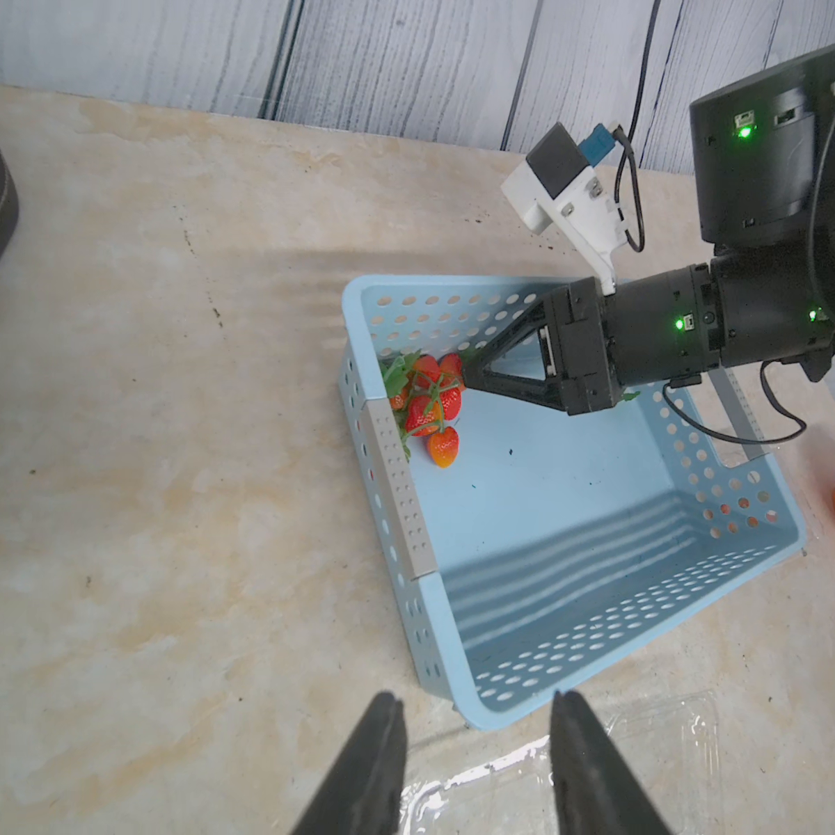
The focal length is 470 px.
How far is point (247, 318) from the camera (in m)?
0.289
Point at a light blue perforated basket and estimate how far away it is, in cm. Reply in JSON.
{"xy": [586, 529], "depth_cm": 34.5}
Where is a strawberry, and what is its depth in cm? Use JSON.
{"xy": [442, 444], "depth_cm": 29.5}
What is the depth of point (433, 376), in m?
0.295
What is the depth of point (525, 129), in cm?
47.0
